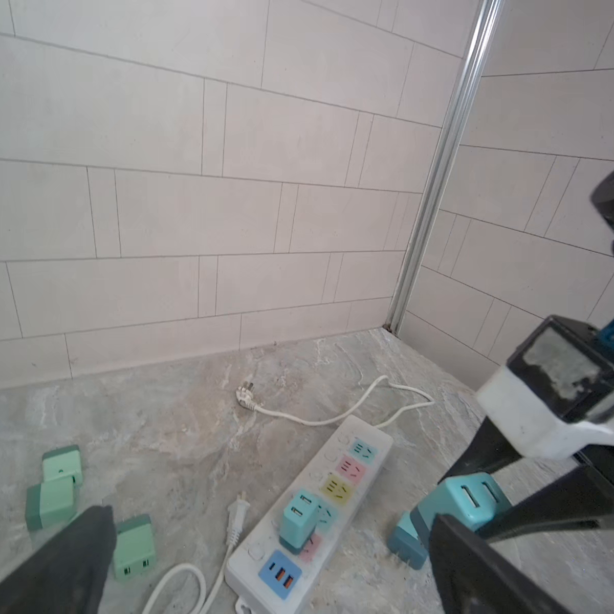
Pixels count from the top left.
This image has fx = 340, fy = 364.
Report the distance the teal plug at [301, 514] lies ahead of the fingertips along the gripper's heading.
165 millimeters
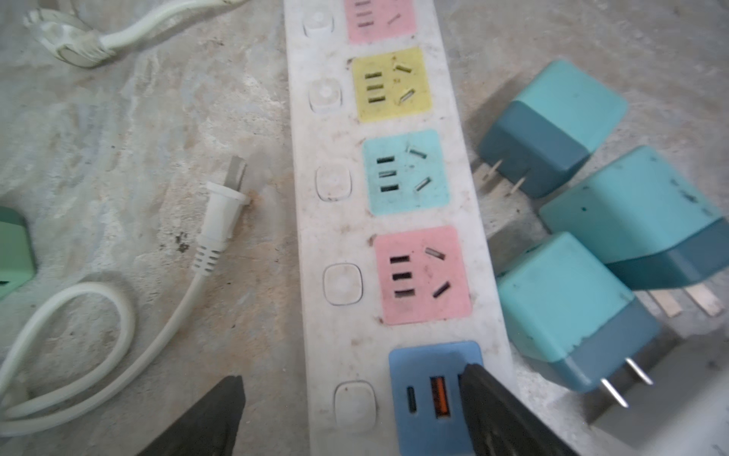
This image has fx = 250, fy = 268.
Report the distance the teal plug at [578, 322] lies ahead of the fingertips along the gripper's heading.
13 millimeters
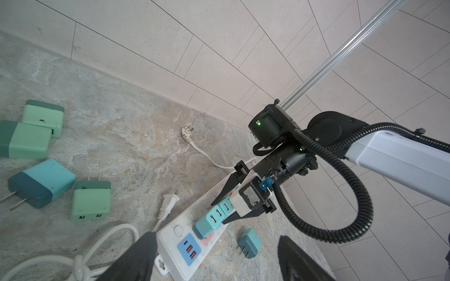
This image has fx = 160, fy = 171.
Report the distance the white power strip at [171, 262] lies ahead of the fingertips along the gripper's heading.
70 millimeters
